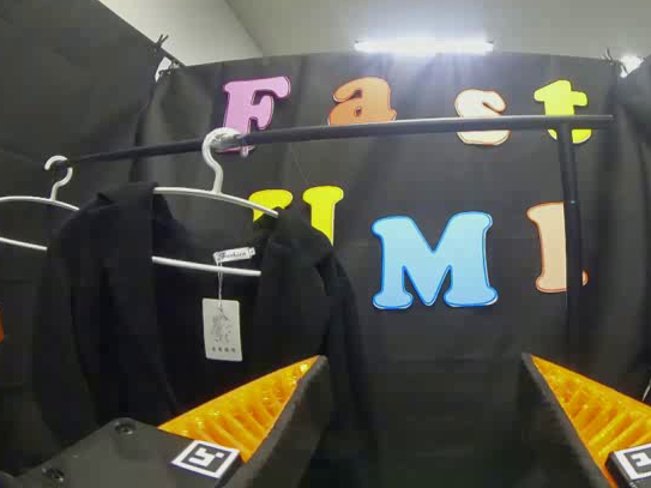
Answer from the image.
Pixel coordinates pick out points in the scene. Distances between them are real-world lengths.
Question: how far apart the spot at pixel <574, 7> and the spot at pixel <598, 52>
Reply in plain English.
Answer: Best guess: 65 cm.

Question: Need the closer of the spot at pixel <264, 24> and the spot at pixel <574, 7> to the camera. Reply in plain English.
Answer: Looks like the spot at pixel <574, 7>.

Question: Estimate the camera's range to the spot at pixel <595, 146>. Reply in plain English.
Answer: It's roughly 89 cm from the lens.

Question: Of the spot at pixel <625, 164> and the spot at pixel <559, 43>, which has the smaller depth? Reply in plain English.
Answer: Pretty sure it's the spot at pixel <625, 164>.

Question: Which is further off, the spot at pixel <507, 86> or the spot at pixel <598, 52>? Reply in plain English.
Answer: Farther: the spot at pixel <598, 52>

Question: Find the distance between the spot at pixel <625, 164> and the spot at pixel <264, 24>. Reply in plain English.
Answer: Somewhere around 305 cm.

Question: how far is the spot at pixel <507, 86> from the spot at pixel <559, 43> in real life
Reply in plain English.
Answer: Just about 216 cm.

